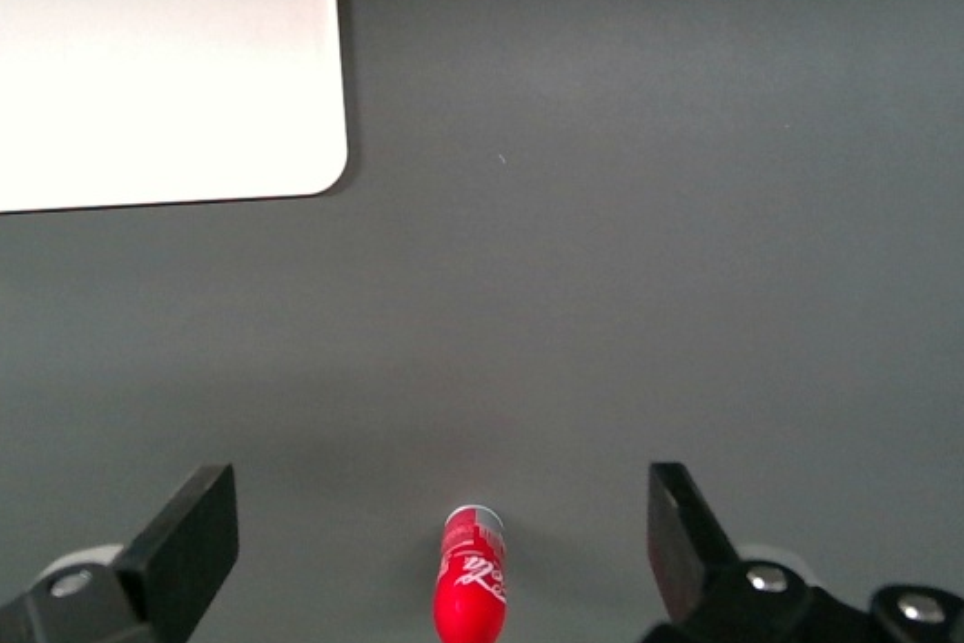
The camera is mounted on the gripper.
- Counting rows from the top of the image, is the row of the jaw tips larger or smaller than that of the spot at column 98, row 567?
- Smaller.
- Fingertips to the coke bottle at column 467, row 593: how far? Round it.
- 15 inches.
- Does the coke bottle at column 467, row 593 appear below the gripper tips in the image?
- Yes.
